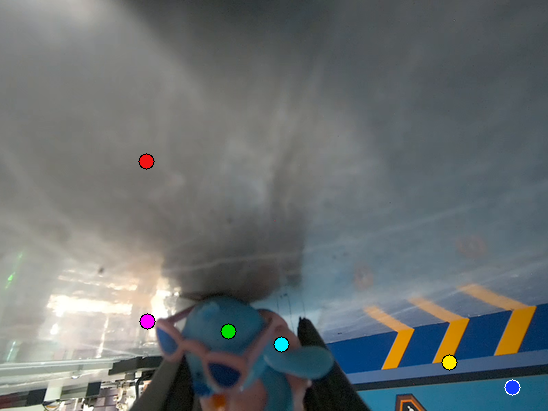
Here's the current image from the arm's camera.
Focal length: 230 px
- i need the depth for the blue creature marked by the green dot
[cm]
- roughly 6.3 cm
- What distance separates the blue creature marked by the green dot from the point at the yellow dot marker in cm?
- roughly 50.4 cm
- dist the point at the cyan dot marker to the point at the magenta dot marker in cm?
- roughly 5.7 cm
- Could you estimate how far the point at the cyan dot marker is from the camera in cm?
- roughly 7.0 cm
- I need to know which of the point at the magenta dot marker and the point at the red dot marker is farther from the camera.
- the point at the magenta dot marker
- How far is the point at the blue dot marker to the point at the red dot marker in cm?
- roughly 55.6 cm
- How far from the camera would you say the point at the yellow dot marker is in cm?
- roughly 41.5 cm
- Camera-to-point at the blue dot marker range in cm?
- roughly 37.6 cm
